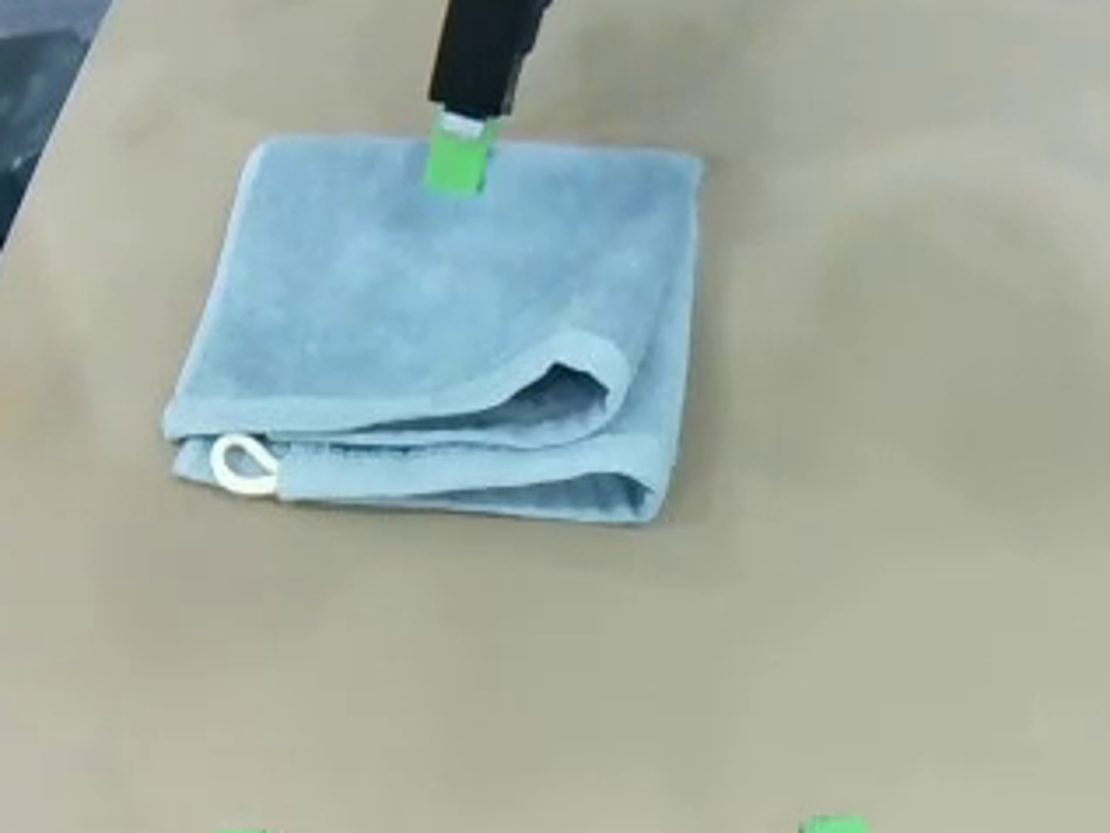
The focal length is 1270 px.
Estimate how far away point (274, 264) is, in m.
0.523
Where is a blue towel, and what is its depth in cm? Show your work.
Position in the image: (421, 348)
Opposite edges: (209, 306), (687, 341)
Span in the image = sqrt((687 - 209)**2 + (341 - 306)**2) = 479 px
Actual span ~ 19.7 cm
Distance = focal length * actual span / span in the image = 1270 * 19.7 / 479 = 52.2 cm
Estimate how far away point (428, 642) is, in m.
0.431
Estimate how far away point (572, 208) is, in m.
0.533
